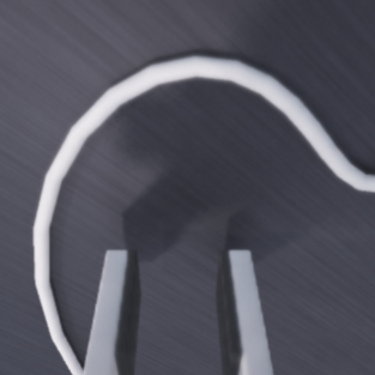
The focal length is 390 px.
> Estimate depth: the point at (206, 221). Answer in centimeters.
approx. 11.4cm
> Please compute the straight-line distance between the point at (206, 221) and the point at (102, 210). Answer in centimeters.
approx. 3.0cm
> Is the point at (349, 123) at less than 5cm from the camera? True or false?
false
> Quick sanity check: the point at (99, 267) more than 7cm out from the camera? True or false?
true
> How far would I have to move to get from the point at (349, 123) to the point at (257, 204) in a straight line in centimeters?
approx. 3.2cm
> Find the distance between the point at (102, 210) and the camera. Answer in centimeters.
approx. 11.4cm
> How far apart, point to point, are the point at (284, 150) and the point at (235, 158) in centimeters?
approx. 1.2cm
